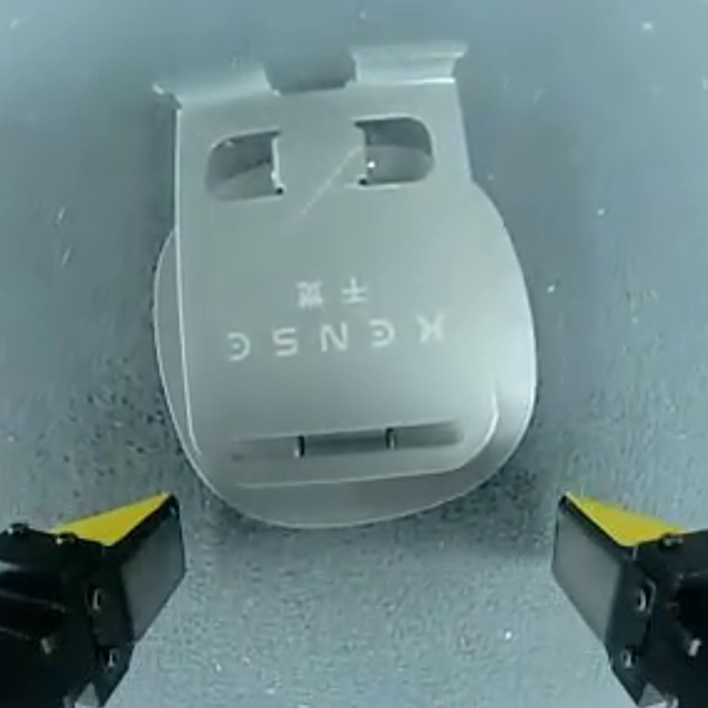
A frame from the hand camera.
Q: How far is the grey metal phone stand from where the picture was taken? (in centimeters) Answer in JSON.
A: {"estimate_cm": 9.7}
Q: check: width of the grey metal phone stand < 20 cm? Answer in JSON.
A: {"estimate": true}
